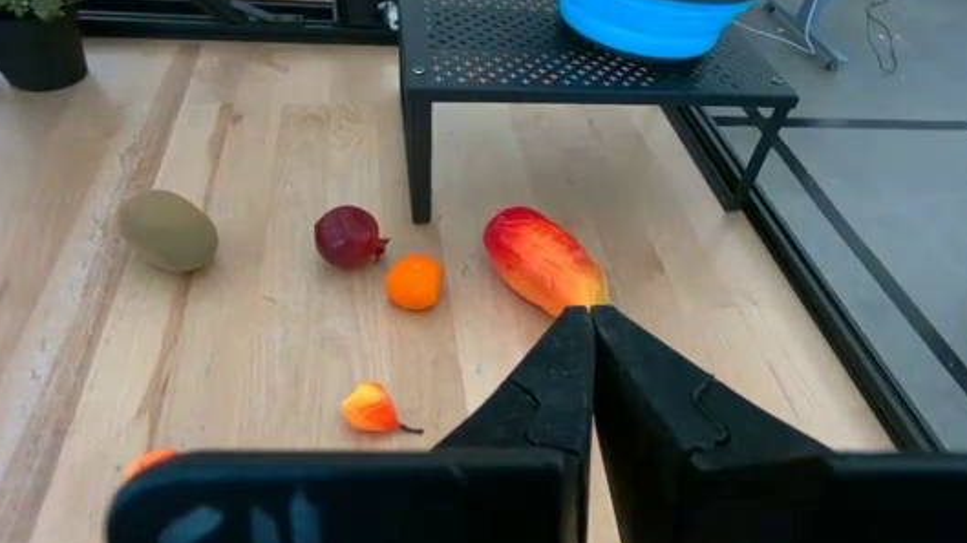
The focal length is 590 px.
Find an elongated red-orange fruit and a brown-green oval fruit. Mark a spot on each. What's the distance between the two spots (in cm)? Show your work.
Elongated red-orange fruit: at (545, 264), depth ≈ 43.4 cm
Brown-green oval fruit: at (167, 227), depth ≈ 41.0 cm
Difference in the image plane ≈ 26.7 cm
Depth difference = 43.4 - 41.0 = 2.4 cm
Distance = √(difference in the image plane² + depth difference²) = √(26.7² + 2.4²) = 26.8 cm
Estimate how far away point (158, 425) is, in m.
0.354
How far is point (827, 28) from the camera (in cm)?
323.8
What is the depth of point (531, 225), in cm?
45.3
